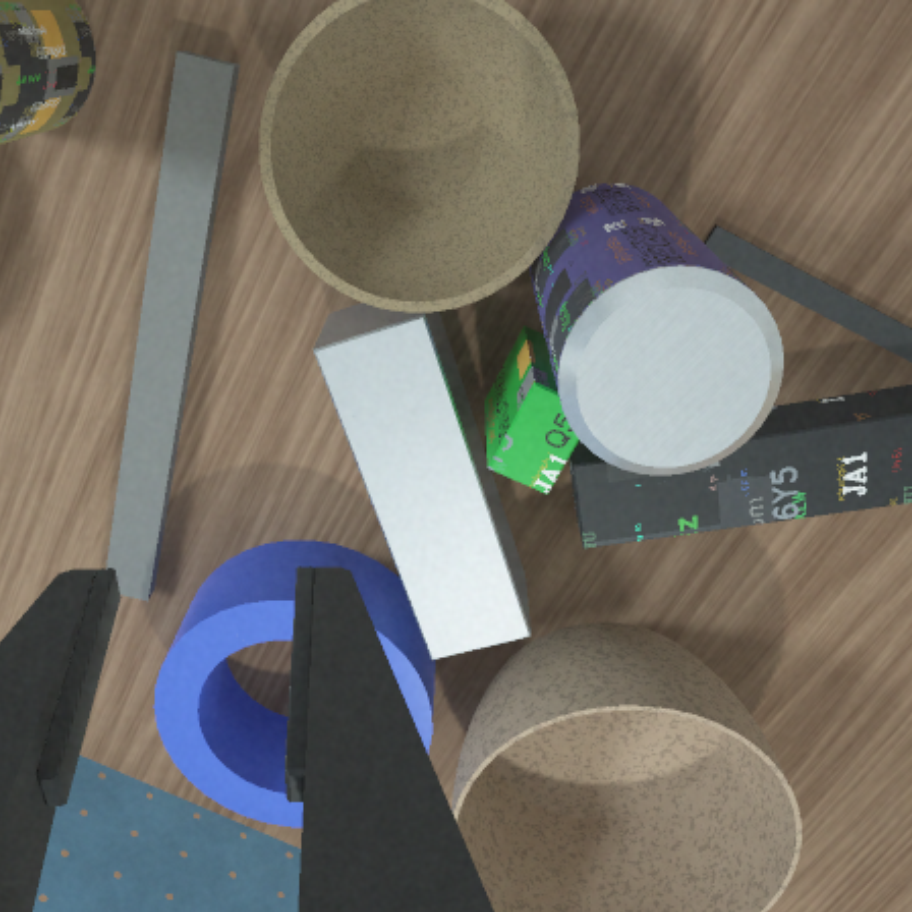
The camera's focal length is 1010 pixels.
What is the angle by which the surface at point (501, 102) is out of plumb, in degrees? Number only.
34
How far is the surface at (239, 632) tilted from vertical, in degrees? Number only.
90
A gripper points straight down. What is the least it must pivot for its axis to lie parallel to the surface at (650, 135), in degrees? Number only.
90
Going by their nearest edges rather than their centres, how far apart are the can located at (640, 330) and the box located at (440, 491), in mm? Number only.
35
